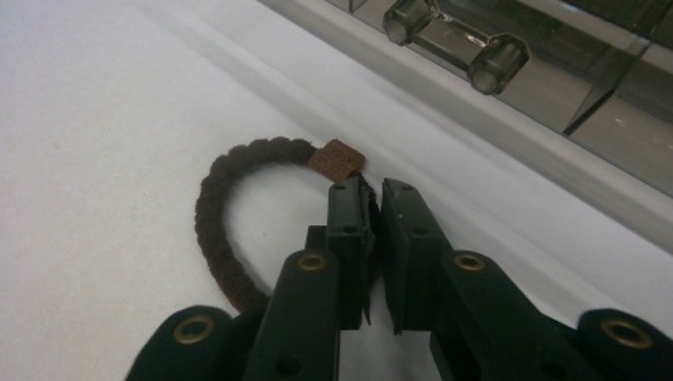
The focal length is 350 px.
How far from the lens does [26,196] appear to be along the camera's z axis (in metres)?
0.12

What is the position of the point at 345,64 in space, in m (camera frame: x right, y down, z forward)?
(0.004, -0.053, 0.145)

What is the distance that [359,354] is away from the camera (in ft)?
0.32

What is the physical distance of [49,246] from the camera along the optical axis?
111mm

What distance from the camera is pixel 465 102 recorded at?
0.448ft

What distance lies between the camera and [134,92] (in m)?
0.14

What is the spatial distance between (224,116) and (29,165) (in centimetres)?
7.1

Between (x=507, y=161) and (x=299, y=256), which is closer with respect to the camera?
(x=299, y=256)

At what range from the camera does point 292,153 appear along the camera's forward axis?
123mm

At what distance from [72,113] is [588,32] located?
16.6 cm

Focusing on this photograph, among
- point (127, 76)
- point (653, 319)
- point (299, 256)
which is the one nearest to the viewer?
point (299, 256)

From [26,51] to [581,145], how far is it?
0.21 m

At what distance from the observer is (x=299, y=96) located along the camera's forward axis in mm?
137

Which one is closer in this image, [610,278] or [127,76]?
[610,278]

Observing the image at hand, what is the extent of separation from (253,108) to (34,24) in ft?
0.37

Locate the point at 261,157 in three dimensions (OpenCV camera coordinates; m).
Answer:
(-0.027, -0.012, 0.124)

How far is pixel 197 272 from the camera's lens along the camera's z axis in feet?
0.35
